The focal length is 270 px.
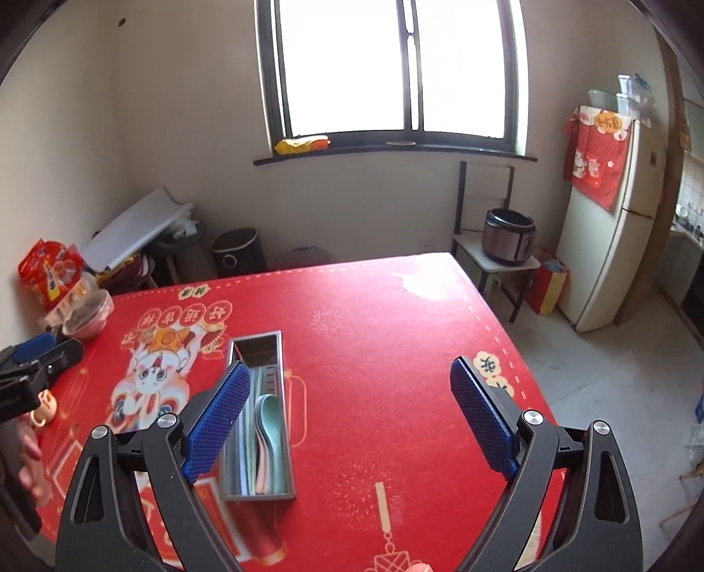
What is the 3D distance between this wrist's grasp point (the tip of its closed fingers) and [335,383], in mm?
307

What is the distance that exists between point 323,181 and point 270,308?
0.870 m

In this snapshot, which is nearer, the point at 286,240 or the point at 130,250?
the point at 130,250

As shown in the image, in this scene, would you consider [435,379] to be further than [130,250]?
No

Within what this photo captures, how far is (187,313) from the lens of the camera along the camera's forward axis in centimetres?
57.9

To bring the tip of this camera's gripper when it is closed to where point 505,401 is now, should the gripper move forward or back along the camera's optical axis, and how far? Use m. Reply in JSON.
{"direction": "back", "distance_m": 0.051}

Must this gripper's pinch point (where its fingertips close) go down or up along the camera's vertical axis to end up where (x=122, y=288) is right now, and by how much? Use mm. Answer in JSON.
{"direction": "up", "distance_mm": 52}

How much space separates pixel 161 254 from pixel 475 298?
1.217m

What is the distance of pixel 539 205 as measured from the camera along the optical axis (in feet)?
4.478

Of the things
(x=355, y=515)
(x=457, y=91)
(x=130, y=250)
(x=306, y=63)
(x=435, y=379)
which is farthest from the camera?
(x=457, y=91)

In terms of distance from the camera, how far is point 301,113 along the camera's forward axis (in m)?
1.136

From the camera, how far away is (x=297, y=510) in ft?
0.838

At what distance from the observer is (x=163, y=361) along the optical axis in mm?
460

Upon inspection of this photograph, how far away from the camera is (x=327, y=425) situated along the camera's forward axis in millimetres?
358

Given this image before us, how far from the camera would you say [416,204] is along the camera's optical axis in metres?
1.348

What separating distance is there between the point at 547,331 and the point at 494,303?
410 mm

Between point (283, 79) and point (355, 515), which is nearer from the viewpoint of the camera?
point (355, 515)

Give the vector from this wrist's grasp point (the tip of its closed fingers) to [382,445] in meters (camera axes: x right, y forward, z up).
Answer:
(0.047, 0.197, -0.171)

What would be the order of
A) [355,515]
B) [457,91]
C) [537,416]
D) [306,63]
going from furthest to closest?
[457,91] → [306,63] → [355,515] → [537,416]

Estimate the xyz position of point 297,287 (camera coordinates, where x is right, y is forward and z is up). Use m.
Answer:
(-0.117, 0.632, 0.011)

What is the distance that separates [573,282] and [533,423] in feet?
6.010

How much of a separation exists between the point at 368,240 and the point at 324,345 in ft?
3.429

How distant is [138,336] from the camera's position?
522 mm

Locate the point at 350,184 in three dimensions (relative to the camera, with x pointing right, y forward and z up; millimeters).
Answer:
(16, 1254, 525)

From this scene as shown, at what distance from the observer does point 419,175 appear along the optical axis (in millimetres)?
1255

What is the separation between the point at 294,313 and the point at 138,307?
1.617 feet

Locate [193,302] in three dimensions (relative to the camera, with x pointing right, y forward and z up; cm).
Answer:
(-39.0, 61.2, -2.7)
